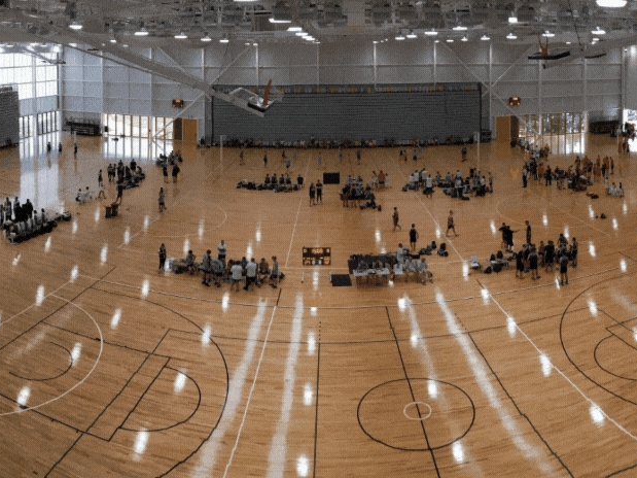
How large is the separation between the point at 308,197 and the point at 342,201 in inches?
86.4

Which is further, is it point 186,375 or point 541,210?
point 541,210

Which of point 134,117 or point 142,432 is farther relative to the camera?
point 134,117

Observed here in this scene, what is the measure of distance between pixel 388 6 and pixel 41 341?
679 inches

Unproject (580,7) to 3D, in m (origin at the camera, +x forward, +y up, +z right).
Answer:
(27.97, 8.82, 9.98)

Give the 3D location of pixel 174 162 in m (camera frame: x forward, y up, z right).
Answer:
(45.51, 4.52, -8.42)

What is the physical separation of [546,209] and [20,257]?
21.7 m

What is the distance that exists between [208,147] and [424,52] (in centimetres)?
1719

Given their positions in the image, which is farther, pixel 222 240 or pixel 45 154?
pixel 45 154

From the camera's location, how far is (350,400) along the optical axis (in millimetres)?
16401

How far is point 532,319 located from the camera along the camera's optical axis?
20.5m

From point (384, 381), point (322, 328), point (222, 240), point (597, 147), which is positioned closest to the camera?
point (384, 381)

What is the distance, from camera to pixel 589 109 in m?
57.9

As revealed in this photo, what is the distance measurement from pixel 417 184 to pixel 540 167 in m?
7.37

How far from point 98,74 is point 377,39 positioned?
22850 mm

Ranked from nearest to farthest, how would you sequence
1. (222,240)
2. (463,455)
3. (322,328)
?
(463,455)
(322,328)
(222,240)

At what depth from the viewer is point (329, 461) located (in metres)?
14.1

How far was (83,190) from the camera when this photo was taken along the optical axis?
128ft

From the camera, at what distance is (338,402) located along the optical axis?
1632 centimetres

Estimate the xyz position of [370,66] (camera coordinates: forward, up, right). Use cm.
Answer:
(5501, 1259, 385)

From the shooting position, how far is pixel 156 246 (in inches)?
1149

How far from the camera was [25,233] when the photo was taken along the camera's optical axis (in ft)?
99.4

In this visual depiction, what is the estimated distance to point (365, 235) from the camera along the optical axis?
99.1ft
